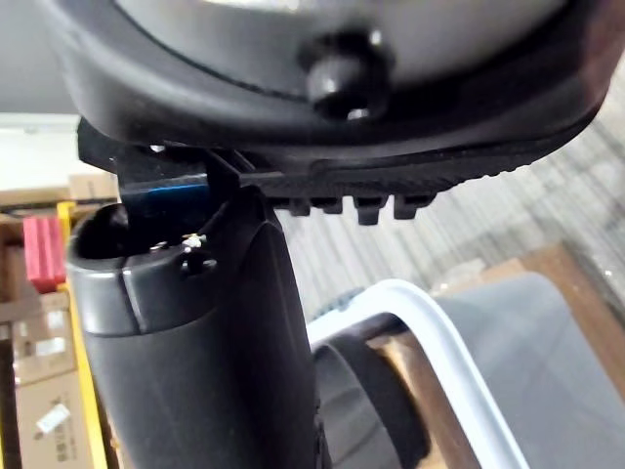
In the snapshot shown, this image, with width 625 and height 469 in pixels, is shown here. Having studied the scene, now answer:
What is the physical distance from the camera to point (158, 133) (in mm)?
57

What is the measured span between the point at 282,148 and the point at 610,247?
70.2cm

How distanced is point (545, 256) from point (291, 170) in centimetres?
58.5

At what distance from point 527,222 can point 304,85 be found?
0.712 m

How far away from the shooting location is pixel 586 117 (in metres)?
0.061

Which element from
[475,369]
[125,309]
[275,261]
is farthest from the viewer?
[475,369]

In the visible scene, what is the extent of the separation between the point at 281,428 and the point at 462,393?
0.220 m

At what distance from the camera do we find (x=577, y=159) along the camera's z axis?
523mm

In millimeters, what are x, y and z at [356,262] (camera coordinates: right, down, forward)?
(142, 84, 1087)

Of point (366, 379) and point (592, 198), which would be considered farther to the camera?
point (592, 198)

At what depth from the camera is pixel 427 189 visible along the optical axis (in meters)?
0.085

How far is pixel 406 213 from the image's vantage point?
0.336 ft

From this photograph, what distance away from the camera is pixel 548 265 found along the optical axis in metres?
0.492

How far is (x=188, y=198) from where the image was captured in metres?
0.061

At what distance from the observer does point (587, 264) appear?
21.86 inches

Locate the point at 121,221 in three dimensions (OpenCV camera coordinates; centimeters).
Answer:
(-4.1, -0.4, 6.2)

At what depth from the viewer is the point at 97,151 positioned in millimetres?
63

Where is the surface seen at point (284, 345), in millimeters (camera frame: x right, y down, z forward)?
(-8, 25, 70)

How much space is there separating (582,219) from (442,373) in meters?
0.514

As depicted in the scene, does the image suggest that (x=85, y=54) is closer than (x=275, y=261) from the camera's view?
Yes

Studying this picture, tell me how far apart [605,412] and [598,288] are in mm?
226

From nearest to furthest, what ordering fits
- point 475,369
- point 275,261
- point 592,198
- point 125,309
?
point 125,309 < point 275,261 < point 475,369 < point 592,198

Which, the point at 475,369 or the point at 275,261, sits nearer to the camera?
the point at 275,261
